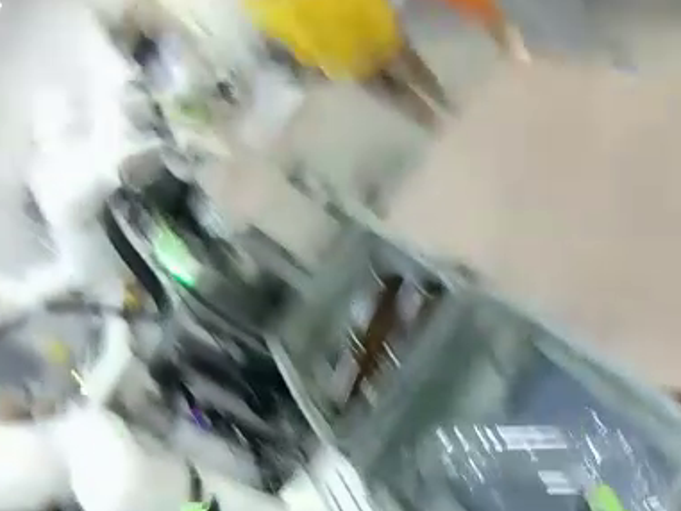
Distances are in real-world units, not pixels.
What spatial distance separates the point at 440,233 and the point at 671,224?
362 millimetres

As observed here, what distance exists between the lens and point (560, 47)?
1.883 m

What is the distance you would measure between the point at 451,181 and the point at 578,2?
1.251 metres

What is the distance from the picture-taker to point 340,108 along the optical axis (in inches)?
89.00

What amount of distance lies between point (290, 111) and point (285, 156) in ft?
0.760

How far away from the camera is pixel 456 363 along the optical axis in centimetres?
60.7

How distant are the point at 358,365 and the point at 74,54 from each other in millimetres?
4380

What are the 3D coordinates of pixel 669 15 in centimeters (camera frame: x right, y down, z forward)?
(115.8, -90.2, 203.3)

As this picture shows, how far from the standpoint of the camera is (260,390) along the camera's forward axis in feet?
7.879

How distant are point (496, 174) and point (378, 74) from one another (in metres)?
1.496

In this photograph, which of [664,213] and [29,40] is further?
[29,40]

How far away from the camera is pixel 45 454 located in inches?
30.44

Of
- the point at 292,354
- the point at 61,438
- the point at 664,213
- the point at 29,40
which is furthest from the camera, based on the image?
the point at 29,40

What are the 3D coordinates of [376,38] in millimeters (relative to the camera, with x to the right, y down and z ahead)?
(116, -757, 2175)

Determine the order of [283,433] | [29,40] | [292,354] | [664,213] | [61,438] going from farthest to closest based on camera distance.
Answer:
[29,40] → [283,433] → [292,354] → [61,438] → [664,213]

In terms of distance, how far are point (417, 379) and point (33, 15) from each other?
4.654m

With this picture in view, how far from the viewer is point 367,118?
2.312 meters

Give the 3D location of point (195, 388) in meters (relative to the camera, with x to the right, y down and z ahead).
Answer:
(-0.524, 0.468, 2.259)

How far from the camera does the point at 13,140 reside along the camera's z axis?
4.410 m

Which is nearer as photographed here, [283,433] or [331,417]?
[331,417]

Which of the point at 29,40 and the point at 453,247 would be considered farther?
the point at 29,40

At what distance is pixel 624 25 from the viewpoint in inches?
87.42

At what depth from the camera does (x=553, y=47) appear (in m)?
1.897
